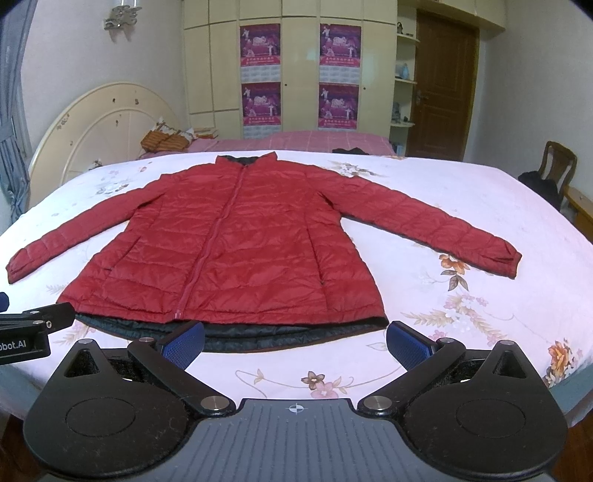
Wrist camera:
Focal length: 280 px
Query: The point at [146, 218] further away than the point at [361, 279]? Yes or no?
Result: yes
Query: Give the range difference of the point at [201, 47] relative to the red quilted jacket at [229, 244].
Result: 152.4 cm
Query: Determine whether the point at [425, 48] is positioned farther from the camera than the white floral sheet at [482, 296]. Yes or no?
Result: yes
